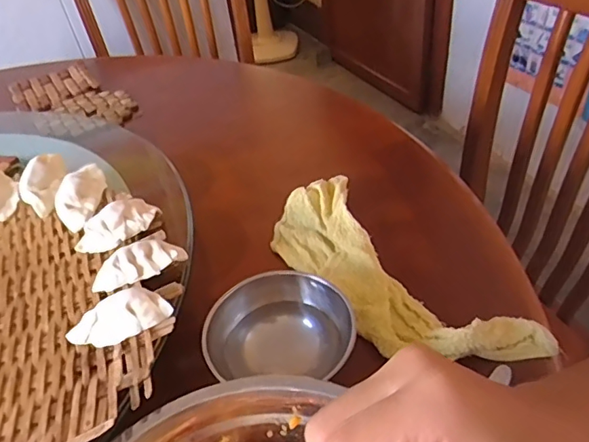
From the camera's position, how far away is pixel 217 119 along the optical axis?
733 millimetres

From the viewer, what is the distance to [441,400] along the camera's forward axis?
163 millimetres

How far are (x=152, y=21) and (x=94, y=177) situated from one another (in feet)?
2.965

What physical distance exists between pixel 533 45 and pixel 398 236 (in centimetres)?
137.6

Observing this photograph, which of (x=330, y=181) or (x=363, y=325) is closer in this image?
(x=363, y=325)

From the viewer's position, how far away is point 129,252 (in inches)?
16.39

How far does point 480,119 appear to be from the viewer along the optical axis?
2.833 feet

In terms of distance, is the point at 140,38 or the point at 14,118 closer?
the point at 14,118

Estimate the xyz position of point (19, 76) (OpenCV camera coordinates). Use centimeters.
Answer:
(-50.6, -26.5, 91.6)

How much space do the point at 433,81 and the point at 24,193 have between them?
1.862 m

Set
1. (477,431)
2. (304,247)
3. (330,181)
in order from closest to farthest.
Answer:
(477,431) < (304,247) < (330,181)

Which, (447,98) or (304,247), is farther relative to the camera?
(447,98)

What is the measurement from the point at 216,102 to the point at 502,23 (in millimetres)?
449

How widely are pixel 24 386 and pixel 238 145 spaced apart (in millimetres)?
415

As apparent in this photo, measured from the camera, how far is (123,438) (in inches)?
12.40

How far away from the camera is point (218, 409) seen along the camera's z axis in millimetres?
316

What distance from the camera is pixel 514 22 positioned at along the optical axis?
750 millimetres

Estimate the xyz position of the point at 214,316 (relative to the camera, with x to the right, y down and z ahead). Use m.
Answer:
(-0.060, 0.072, 0.375)

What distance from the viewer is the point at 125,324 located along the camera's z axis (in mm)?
355

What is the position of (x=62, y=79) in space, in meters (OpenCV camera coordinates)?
(-0.412, -0.251, 0.883)

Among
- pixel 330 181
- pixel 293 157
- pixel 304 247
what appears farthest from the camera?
pixel 293 157

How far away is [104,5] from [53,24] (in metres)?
0.140

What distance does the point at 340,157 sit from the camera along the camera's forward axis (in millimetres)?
618
